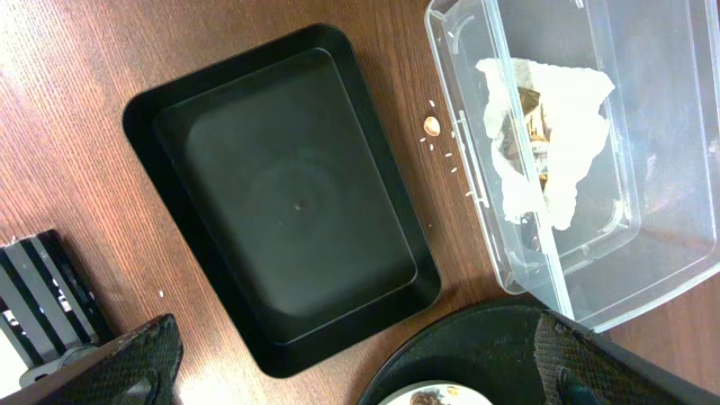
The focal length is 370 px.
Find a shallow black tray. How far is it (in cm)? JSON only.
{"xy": [255, 135], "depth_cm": 32.9}
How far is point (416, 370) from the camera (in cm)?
40.3
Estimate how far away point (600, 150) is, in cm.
38.3
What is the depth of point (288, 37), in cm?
29.8
